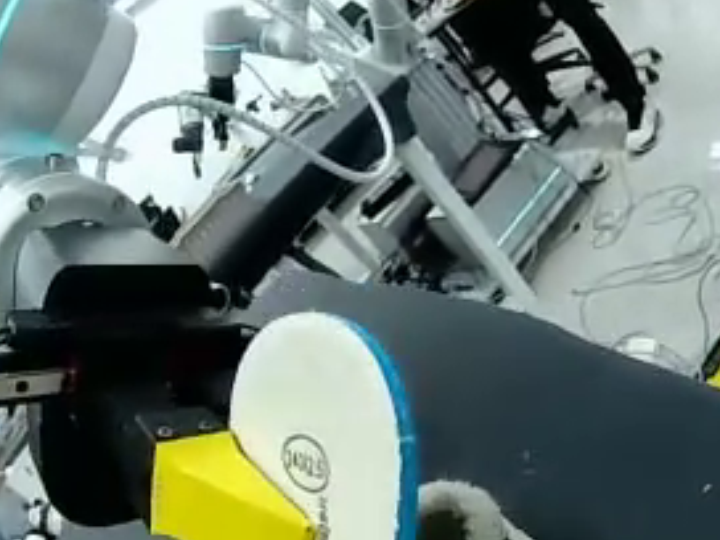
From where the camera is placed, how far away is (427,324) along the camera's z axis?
308 mm

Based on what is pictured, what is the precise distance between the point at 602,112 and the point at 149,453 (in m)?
2.493

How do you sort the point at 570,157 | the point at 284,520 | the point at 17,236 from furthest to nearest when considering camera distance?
the point at 570,157
the point at 17,236
the point at 284,520

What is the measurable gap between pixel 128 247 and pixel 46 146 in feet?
0.423

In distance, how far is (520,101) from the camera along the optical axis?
2416 millimetres

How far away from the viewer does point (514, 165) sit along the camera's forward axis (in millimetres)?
1676

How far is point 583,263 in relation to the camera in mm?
1562

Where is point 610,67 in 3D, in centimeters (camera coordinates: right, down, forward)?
(91.5, -78.5, 184.8)

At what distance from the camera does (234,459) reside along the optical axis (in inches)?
4.62

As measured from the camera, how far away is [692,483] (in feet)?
0.423

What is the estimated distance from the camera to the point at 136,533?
387 mm

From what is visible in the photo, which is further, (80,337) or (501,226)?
(501,226)

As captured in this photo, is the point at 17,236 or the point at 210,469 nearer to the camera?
the point at 210,469

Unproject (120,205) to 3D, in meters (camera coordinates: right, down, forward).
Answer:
(-0.116, -0.035, 0.255)

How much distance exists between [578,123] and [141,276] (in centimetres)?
244.9

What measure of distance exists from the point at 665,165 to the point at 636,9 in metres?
1.992

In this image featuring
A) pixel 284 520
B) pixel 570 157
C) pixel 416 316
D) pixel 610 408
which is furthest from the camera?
pixel 570 157

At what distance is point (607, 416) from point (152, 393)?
145 millimetres

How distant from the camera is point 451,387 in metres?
0.247

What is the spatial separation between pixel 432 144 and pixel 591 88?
3.917 ft

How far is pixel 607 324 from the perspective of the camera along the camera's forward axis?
1309 mm

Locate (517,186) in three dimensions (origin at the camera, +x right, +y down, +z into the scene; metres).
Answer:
(0.484, -0.268, 1.682)

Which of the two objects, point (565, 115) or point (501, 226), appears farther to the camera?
point (565, 115)
